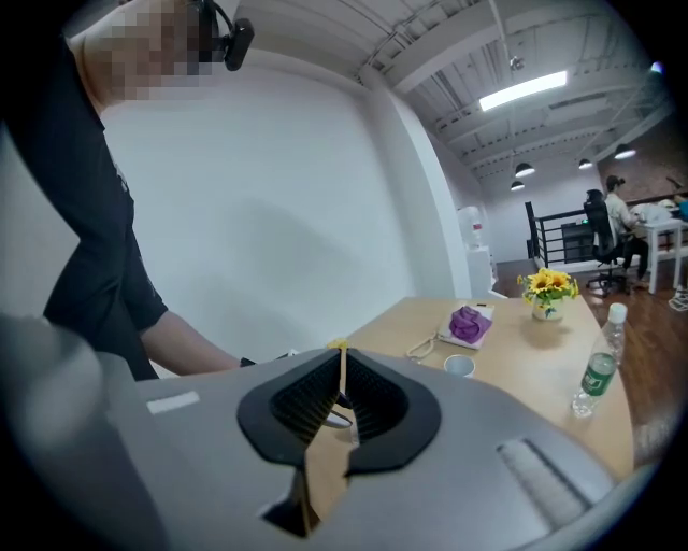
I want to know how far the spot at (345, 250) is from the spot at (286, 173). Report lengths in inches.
19.0 in.
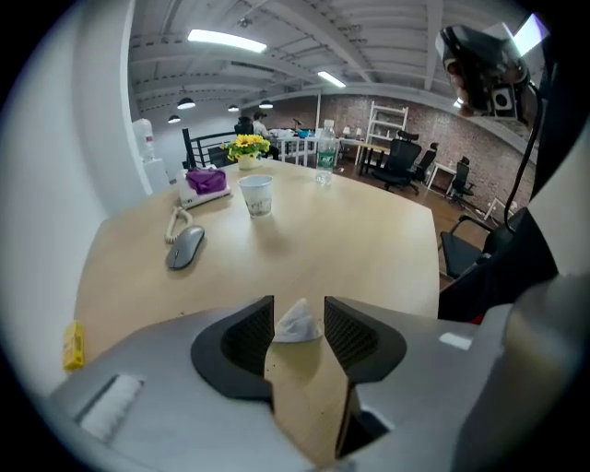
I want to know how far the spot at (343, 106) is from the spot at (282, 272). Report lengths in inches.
211.6 in.
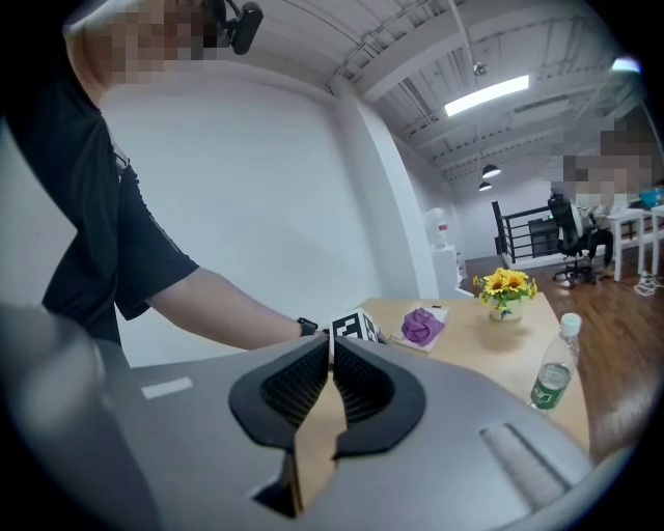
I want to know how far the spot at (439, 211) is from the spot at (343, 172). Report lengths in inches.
44.9 in.
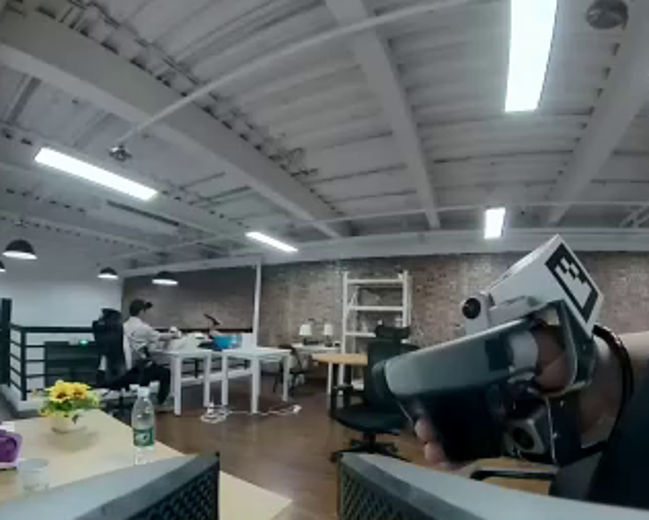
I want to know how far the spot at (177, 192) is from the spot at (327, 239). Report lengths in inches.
100.7 in.
